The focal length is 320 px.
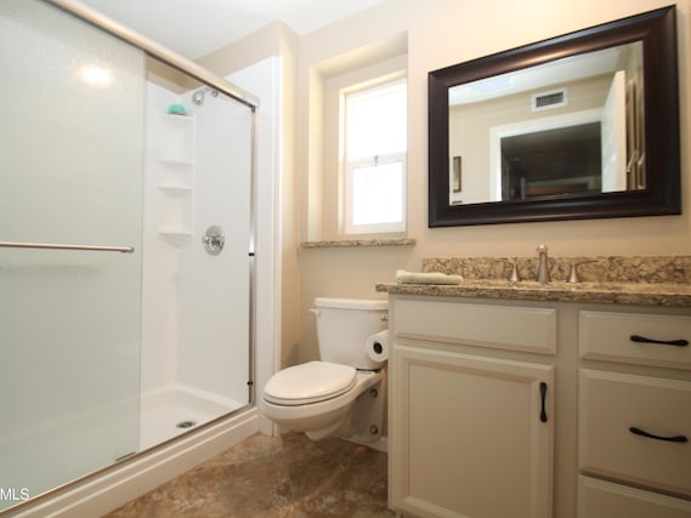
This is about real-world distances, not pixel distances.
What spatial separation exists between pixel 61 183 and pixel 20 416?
1.08 meters

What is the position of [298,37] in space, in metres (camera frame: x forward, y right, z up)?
(1.96, -0.29, 1.36)

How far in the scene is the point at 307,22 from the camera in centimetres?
186

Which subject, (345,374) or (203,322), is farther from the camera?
(203,322)

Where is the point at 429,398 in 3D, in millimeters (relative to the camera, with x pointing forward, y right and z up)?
(1059, 270, -454)

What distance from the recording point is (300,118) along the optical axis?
1948mm

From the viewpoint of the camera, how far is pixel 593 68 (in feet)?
4.34

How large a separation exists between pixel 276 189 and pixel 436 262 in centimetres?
95

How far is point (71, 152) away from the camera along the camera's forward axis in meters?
1.46

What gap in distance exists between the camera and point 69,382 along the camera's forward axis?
1477 mm

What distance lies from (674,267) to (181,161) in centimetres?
249

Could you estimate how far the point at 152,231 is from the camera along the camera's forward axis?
6.79 ft

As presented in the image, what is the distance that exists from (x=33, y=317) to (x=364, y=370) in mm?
1591

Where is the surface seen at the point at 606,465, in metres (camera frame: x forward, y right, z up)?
(0.85, 0.66, -0.52)

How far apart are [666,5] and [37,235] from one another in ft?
8.67

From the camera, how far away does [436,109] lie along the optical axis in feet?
5.17

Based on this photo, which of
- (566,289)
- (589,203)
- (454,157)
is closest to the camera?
(566,289)

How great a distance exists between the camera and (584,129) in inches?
52.1

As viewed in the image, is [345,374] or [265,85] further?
[265,85]

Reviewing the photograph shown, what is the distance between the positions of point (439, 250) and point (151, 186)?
185 centimetres

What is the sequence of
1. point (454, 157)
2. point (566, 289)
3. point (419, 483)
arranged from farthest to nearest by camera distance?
point (454, 157) → point (419, 483) → point (566, 289)

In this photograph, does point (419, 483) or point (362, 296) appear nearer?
point (419, 483)

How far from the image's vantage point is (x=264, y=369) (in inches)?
69.4
